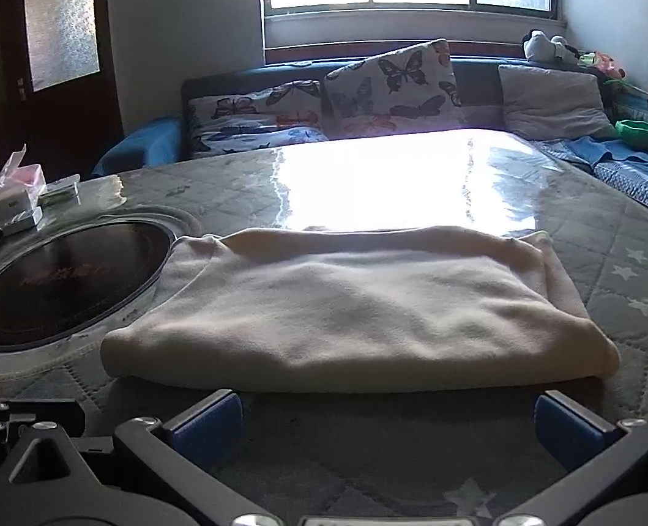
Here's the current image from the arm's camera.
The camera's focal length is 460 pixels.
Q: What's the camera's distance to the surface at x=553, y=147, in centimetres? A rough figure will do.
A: around 182 cm
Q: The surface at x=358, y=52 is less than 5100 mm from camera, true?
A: yes
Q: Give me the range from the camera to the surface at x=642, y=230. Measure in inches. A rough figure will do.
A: around 14 in
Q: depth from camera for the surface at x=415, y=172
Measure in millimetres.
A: around 532 mm
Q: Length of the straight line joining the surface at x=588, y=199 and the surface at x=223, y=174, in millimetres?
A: around 459 mm
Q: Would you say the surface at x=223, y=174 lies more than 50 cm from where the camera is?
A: yes
